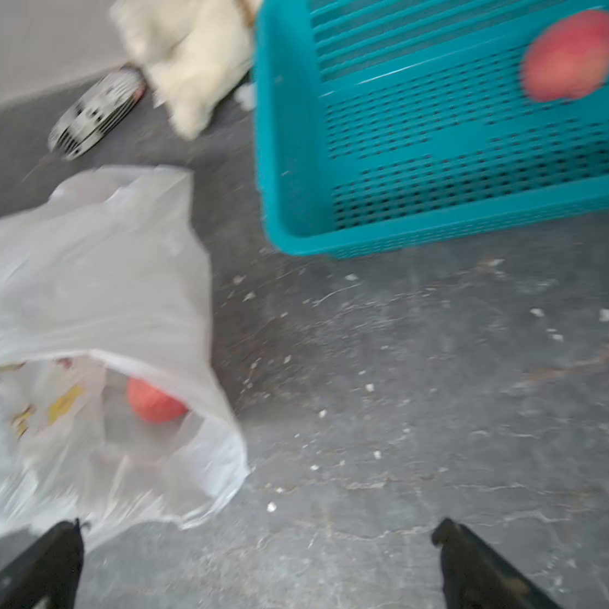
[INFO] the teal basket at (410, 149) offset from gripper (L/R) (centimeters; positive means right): +14.8
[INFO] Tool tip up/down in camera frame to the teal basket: up
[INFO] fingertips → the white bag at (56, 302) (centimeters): 19.9
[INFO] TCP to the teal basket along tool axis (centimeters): 36.0
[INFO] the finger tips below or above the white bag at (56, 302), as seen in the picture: below
